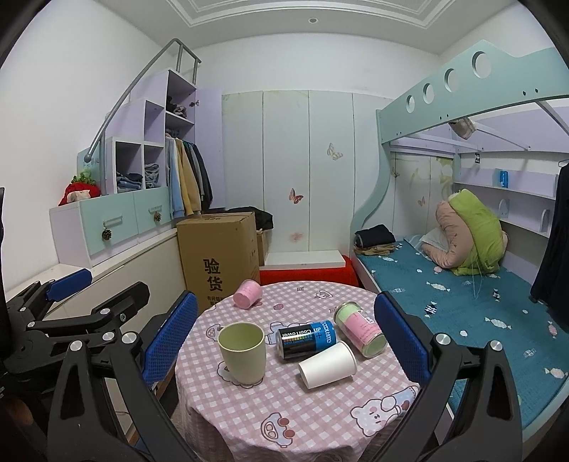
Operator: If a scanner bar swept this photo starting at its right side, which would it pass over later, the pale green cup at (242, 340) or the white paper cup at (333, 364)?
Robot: the pale green cup
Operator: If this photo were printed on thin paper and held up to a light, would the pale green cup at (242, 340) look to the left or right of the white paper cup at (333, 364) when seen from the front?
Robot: left
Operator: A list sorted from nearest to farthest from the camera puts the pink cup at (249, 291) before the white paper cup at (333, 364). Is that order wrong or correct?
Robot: wrong
